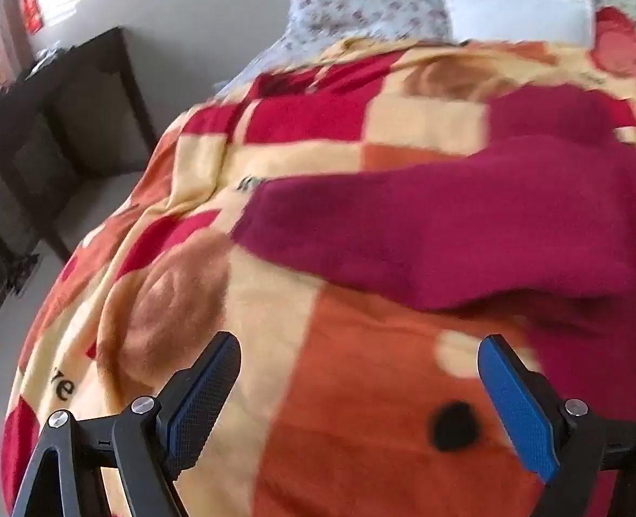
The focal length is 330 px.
The range from the camera to the surface at [159, 439] is 6.6 cm.
Relative to the camera, the surface at [450, 118] is deeper than the surface at [440, 380] by 8.8 cm.
The distance between the lens and the surface at [401, 411] is 15.5 cm.
Depth-wise, of the surface at [629, 393] and the surface at [173, 63], the nearer is the surface at [629, 393].
From where the picture was taken, the surface at [257, 446] is about 15.1 cm away.
A string stretched from the surface at [629, 393] to the surface at [257, 446] would measure 20.8 cm.
